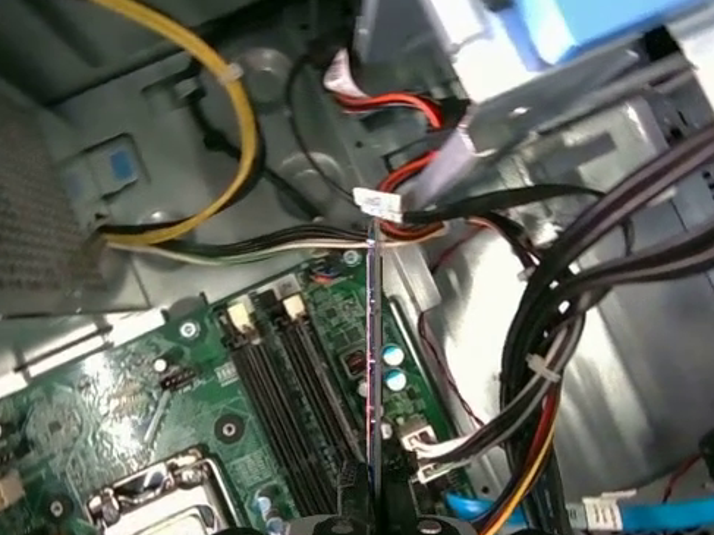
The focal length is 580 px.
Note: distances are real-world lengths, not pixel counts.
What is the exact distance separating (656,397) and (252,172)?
0.20m

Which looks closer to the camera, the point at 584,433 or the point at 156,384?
the point at 156,384

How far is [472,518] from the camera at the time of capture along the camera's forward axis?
203 mm

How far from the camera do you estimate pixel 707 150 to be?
15.2cm

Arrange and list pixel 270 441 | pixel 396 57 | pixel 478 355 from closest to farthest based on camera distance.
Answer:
pixel 396 57 < pixel 270 441 < pixel 478 355

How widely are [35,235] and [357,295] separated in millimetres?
122

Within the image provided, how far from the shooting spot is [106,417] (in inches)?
9.12

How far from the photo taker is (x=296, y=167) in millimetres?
253

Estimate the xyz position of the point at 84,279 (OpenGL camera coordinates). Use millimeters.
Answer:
(-89, -4, -187)

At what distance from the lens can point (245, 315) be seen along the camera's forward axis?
0.718 feet

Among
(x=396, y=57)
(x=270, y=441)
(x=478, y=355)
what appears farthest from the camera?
(x=478, y=355)

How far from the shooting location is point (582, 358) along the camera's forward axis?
265 mm

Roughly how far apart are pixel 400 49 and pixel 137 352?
15.5cm

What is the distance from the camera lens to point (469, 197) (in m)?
0.18

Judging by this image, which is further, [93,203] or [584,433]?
[584,433]

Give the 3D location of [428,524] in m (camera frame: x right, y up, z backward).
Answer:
(0.013, -0.048, -0.109)

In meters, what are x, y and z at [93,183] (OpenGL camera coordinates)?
(-0.112, 0.035, -0.242)

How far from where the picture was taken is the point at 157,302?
0.25 meters

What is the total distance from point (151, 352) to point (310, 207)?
0.09 metres

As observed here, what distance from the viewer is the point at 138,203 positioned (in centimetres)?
24.9

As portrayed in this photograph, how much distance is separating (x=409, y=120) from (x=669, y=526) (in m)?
0.18

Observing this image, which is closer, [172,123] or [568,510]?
[568,510]

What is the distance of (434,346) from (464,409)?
3.0cm
